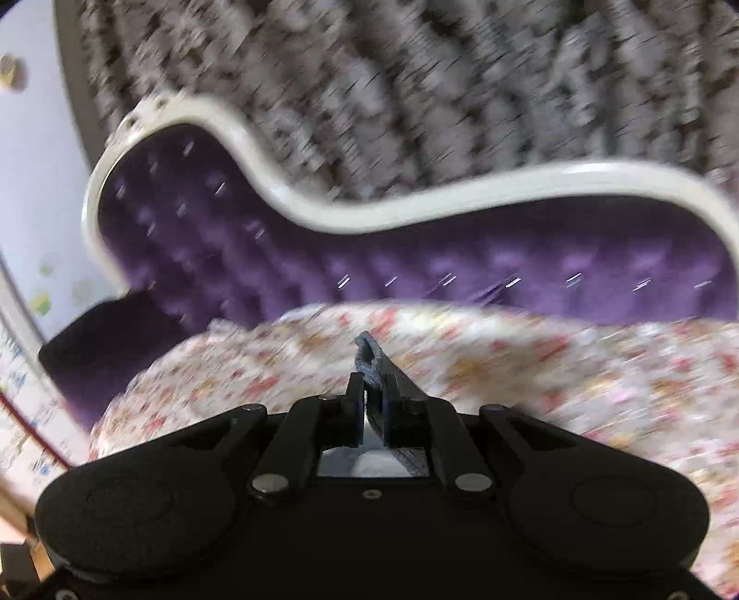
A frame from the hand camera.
Say which is more distant from the camera: pixel (163,454) or pixel (513,99).
Pixel (513,99) is further.
Taking 10 cm as the threshold, is pixel (223,457) beyond it from the camera? Yes or no?
no
Distance of pixel (474,237) from the lens? No need to be exact.
44 cm from the camera.
What depth would a depth sensor at the camera report for pixel (303,54)? No need to be exact.
Looks like 45 cm.
Less than 40 cm between the lens and pixel (274,223)? Yes or no?
no
How far is pixel (513,99) to pixel (163,454)? No need to be exact.
It's about 45 cm.
